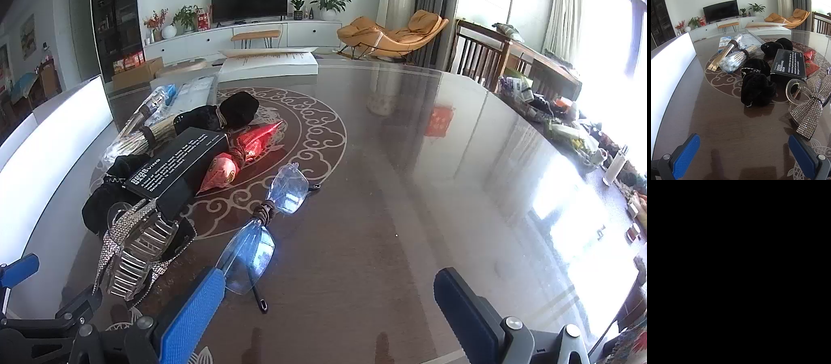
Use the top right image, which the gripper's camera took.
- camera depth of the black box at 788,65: 0.169m
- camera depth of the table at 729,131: 0.136m
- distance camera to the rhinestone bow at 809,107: 0.099m
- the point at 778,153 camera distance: 0.104m
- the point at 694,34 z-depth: 2.422m
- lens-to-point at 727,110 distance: 0.162m
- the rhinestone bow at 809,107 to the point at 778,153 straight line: 0.064m
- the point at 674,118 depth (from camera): 0.167m
